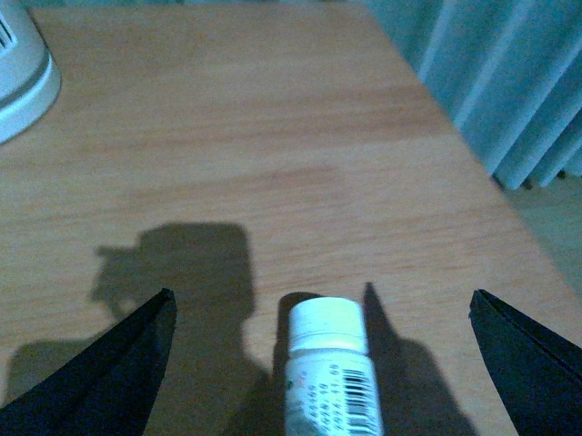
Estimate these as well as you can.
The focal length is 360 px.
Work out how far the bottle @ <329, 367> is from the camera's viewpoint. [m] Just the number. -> 0.107
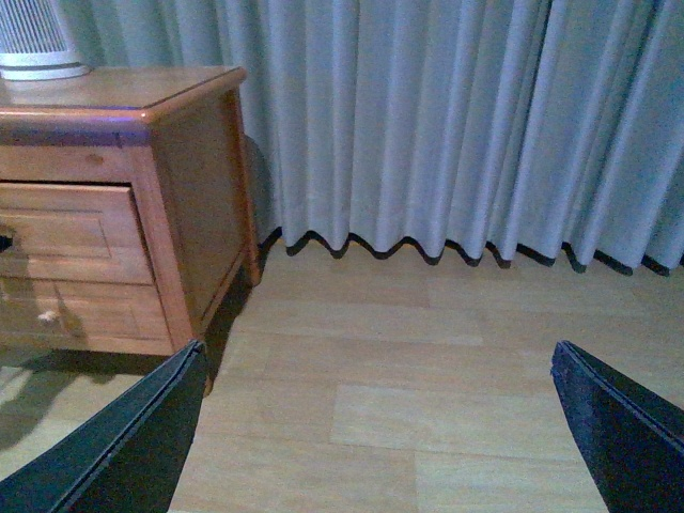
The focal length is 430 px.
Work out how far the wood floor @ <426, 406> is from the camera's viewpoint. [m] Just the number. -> 0.752
